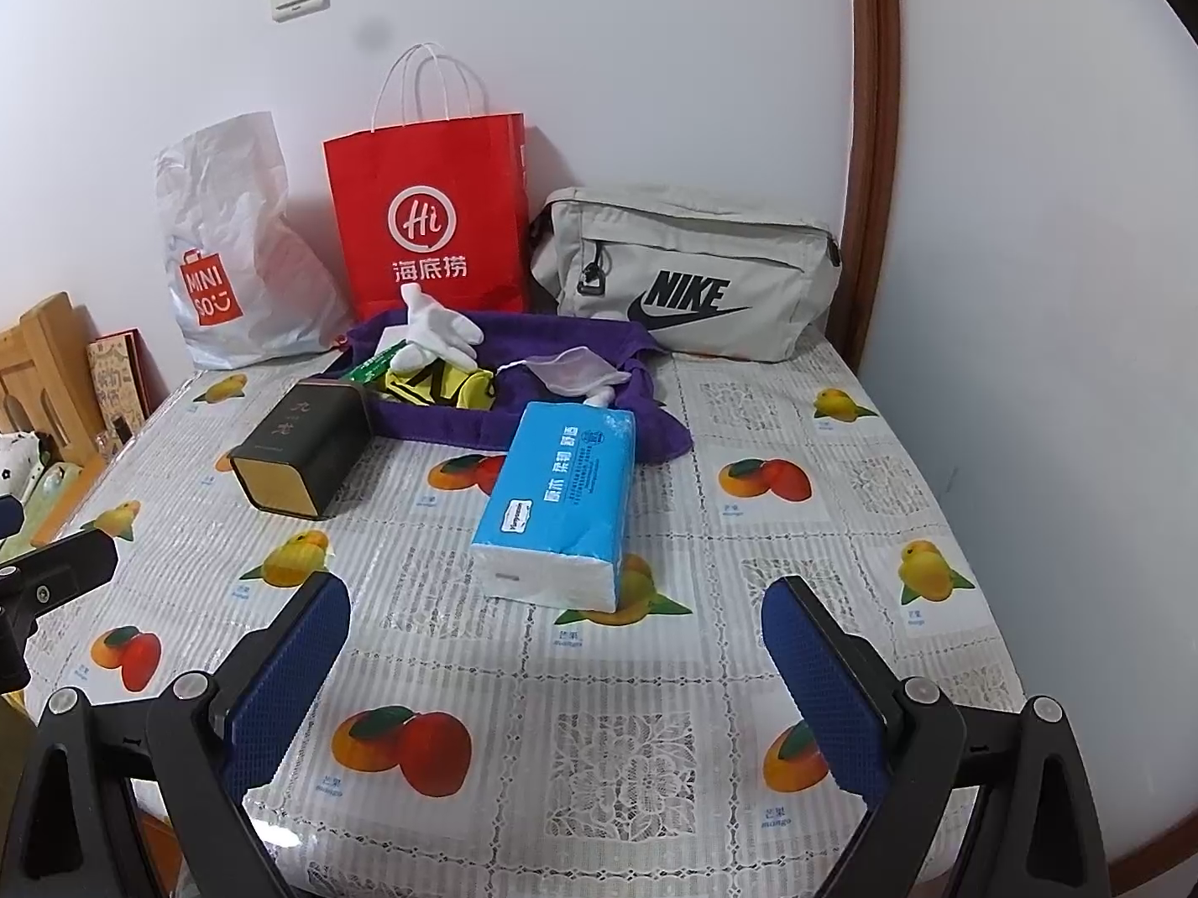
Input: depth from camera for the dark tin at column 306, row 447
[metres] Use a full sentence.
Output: The distance from the camera to the dark tin at column 306, row 447 is 0.378 metres.
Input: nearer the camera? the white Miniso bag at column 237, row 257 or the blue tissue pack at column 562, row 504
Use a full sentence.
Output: Between the white Miniso bag at column 237, row 257 and the blue tissue pack at column 562, row 504, the one more in the foreground is the blue tissue pack.
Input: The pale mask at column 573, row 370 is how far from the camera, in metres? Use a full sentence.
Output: In camera coordinates, the pale mask at column 573, row 370 has a depth of 0.538 metres.
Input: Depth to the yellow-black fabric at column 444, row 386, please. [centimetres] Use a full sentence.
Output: Relative to the camera, the yellow-black fabric at column 444, row 386 sits at a depth of 50.3 centimetres.
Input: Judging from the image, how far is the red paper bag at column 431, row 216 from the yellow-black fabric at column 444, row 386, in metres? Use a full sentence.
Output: Measured in 3D, the distance from the red paper bag at column 431, row 216 to the yellow-black fabric at column 444, row 386 is 0.225 metres.
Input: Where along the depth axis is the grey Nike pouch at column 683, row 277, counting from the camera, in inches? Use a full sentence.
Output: The camera is separated from the grey Nike pouch at column 683, row 277 by 21.6 inches.
